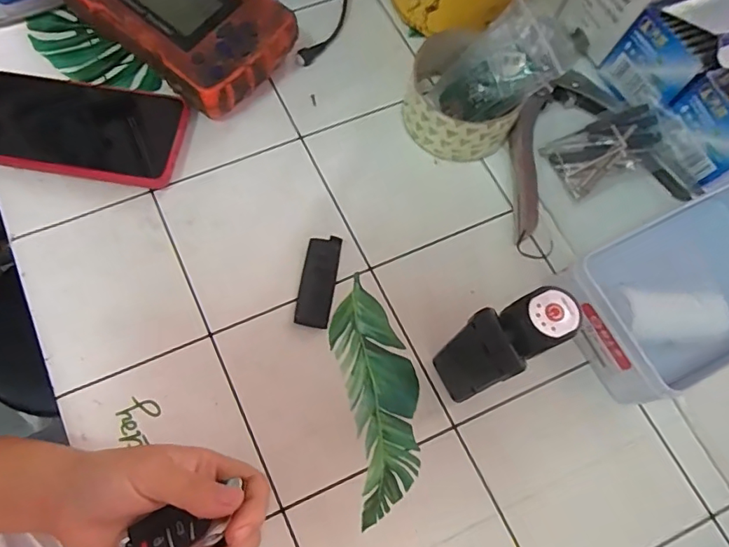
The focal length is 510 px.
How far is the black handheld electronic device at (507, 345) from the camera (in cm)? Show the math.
Endpoints: (437, 373), (578, 302)
True size: about 9.0 cm
Size in the image = sqrt((578 - 437)^2 + (373 - 302)^2) = 158 px
Depth = focal length * true size / size in the image = 510 * 9.0 / 158 = 29.1 cm
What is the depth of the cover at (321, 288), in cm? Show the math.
Endpoints: (332, 235), (313, 328)
True size: about 6.6 cm
Size in the image = sqrt((332 - 313)^2 + (328 - 235)^2) = 95 px
Depth = focal length * true size / size in the image = 510 * 6.6 / 95 = 35.4 cm
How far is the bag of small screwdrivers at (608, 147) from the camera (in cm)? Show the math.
Endpoints: (553, 169), (657, 118)
True size: about 8.7 cm
Size in the image = sqrt((657 - 553)^2 + (169 - 118)^2) = 116 px
Depth = focal length * true size / size in the image = 510 * 8.7 / 116 = 38.2 cm
